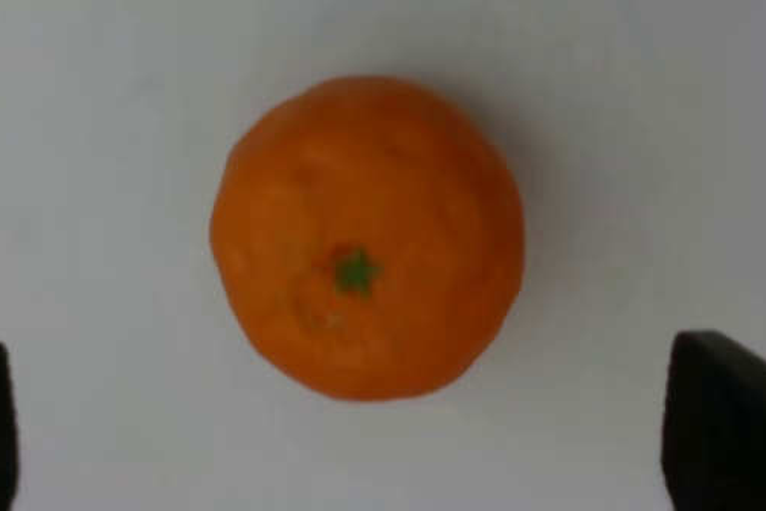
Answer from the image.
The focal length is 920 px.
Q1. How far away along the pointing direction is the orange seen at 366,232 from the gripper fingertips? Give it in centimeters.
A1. Approximately 6.8 cm.

